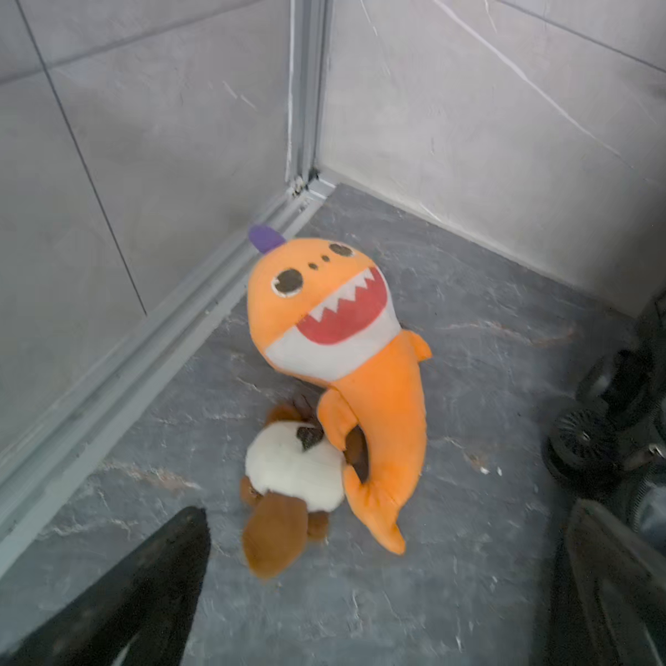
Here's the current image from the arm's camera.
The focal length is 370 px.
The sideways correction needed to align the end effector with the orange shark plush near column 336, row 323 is 38 mm left.
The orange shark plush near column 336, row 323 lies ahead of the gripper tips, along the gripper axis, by 177 mm.
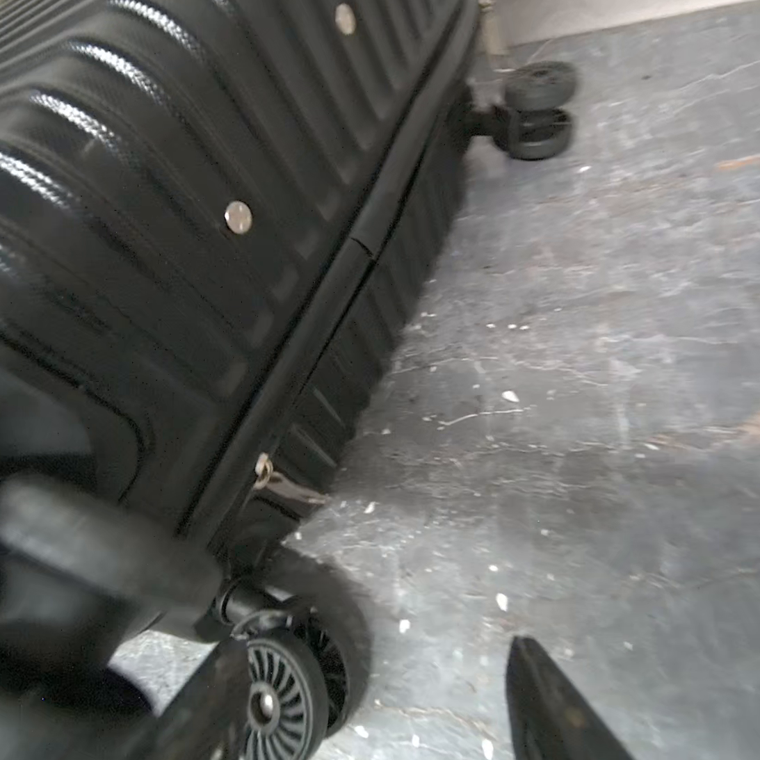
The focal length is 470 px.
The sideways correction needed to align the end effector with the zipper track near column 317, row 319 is 34 mm left.
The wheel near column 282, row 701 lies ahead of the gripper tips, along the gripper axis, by 60 mm.
